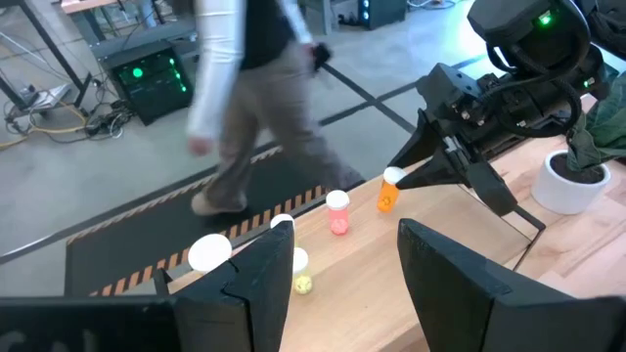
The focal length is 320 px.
Would you say point (369, 26) or point (100, 269) is farther from the camera?
point (369, 26)
Which is nearest the camera out of point (466, 291) and point (267, 94)?
point (466, 291)
Of point (319, 40) and point (356, 238), which has the smaller depth?
point (356, 238)
Point (532, 276) is less than 1.1 m from camera, true? Reply YES or NO.
YES
